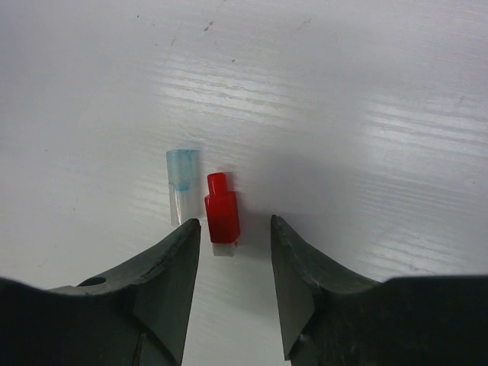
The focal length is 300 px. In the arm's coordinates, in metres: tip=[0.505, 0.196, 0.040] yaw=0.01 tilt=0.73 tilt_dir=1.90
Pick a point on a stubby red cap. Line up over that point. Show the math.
Stubby red cap: at (222, 217)
Where the gripper would land: (234, 224)
Gap right in the image ≈ -0.005 m
Gap up in the image ≈ 0.004 m
Image right, in the arm's axes = (cos(yaw), sin(yaw)) = (cos(0.01), sin(0.01)) = (1.000, 0.010)
Image up, in the arm's axes = (-sin(yaw), cos(yaw)) = (-0.010, 1.000)
Move = gap right · image right + gap up · image up = -0.005 · (1.000, 0.010) + 0.004 · (-0.010, 1.000) = (-0.005, 0.004) m
New position = tip + move = (0.505, 0.196) + (-0.005, 0.004) = (0.500, 0.200) m
Length of the move = √((-0.005)² + 0.004²) = 0.006 m
Lined up before the move (within 0.02 m)? 0.006 < 0.02, so yes
